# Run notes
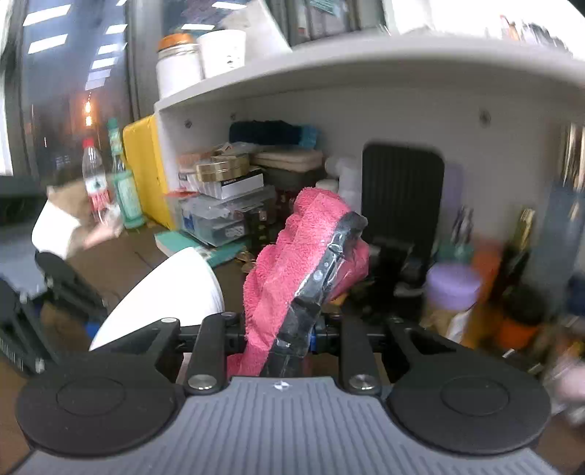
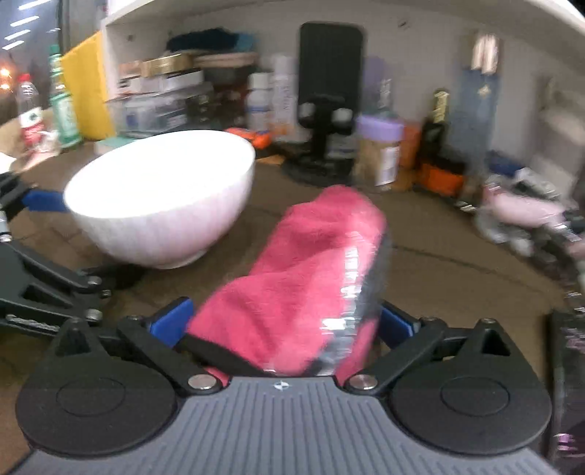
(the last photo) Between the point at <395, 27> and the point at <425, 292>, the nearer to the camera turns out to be the point at <425, 292>.
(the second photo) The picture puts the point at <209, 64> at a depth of 13.7 inches.
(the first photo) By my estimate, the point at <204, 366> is 2.5 inches from the camera.
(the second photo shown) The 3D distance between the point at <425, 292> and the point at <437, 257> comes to 1.6 inches.
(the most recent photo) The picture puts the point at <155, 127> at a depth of 13.3 inches.
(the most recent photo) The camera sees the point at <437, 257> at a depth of 7.4 inches.
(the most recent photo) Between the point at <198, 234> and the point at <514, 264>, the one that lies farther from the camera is the point at <514, 264>.
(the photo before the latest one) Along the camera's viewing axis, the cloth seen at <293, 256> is 4.4 inches out.
